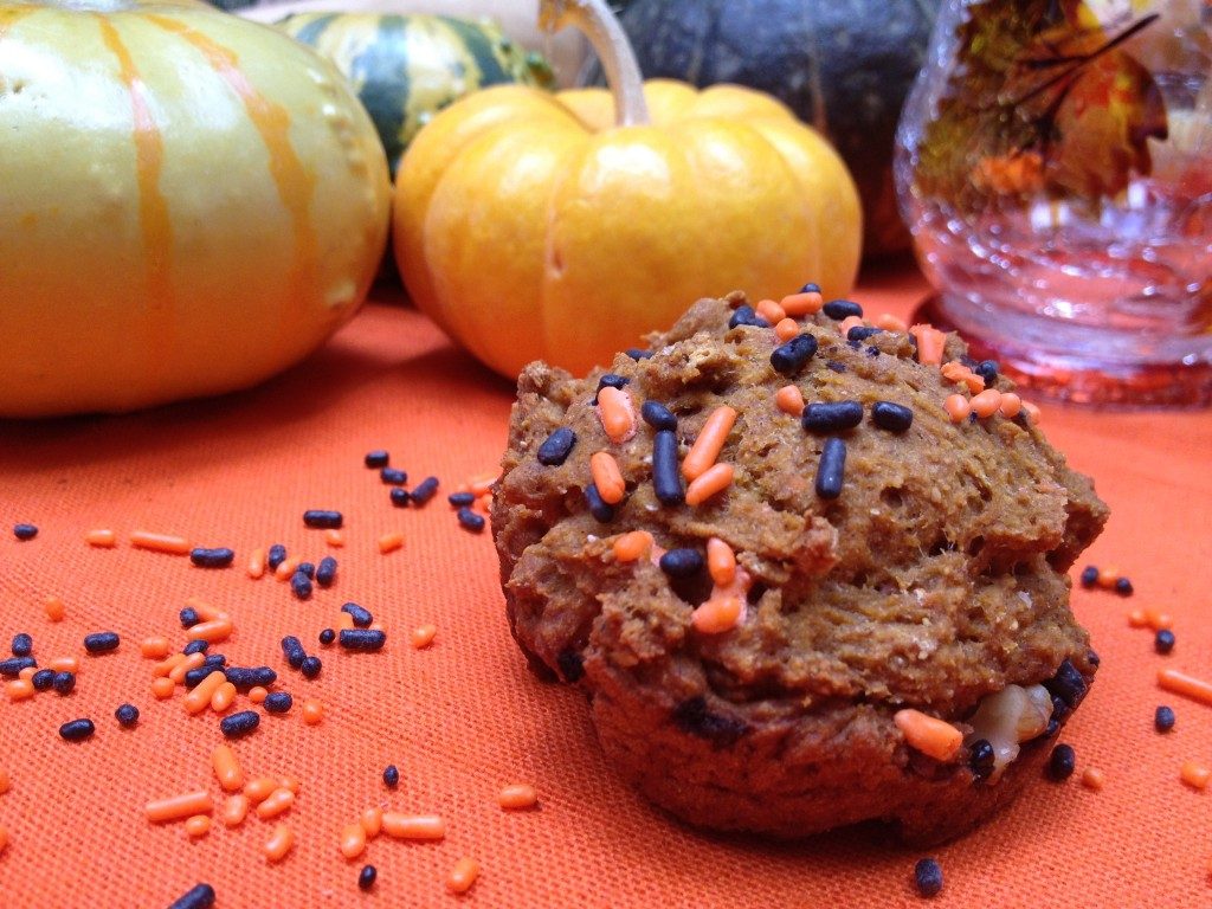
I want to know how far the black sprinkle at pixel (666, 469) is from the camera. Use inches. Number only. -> 4.6
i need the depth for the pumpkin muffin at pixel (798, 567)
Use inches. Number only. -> 4.4
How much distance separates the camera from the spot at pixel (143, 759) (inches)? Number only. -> 4.8
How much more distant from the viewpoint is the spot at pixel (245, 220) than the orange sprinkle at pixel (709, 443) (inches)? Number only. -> 1.9
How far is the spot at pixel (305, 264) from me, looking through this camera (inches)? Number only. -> 7.0
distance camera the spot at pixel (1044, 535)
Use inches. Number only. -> 4.7
